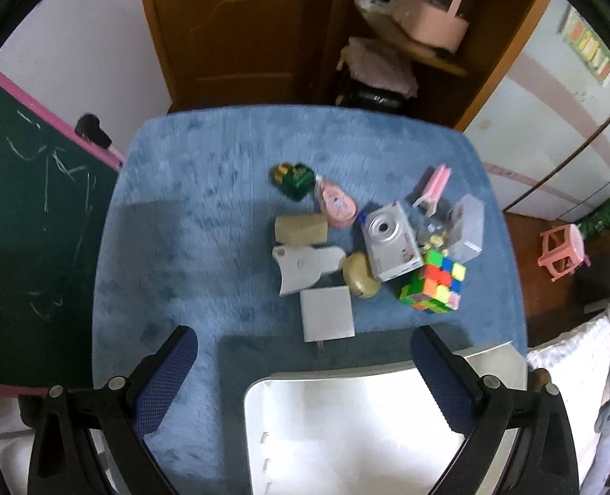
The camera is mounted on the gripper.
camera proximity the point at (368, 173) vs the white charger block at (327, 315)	the white charger block at (327, 315)
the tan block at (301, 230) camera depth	25.8 cm
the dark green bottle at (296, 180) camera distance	28.5 cm
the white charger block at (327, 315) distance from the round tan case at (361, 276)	5.3 cm
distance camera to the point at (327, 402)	21.9 cm
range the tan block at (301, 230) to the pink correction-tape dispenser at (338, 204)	6.0 cm
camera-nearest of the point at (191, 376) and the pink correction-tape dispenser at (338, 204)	the point at (191, 376)
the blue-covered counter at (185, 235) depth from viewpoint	26.9 cm
